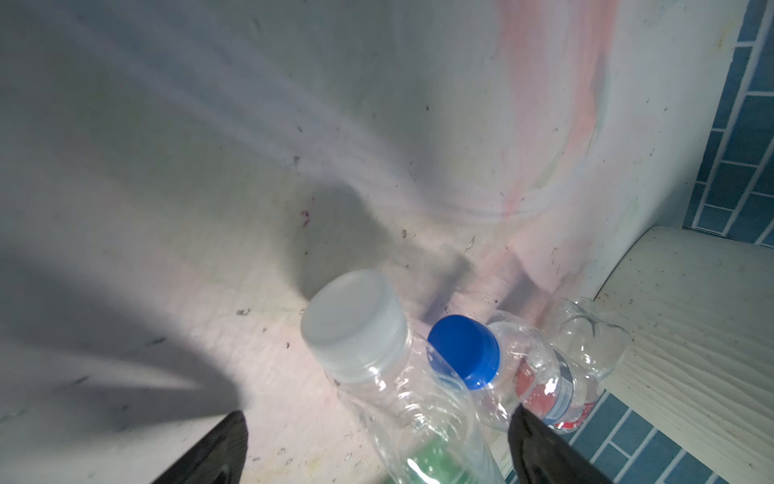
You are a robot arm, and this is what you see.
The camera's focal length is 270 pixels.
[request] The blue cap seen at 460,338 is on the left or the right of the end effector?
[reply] Right.
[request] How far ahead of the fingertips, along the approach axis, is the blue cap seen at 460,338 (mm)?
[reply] 34 millimetres.
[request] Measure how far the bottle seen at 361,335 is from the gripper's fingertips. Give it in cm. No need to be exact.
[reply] 4 centimetres.
